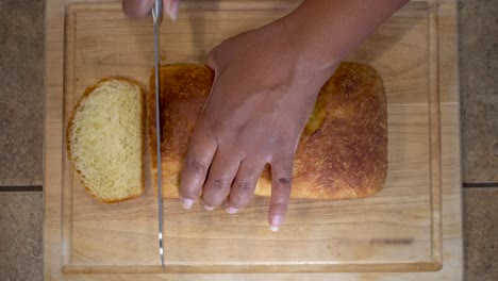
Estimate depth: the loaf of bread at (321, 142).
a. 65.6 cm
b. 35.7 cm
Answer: a.
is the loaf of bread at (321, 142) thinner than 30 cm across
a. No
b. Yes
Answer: b.
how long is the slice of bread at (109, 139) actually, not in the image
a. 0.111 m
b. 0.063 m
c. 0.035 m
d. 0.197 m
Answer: a.
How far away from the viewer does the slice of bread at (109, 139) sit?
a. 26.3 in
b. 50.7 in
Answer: a.
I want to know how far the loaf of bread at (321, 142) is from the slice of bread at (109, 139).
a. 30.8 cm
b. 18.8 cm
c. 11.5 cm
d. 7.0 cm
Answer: b.
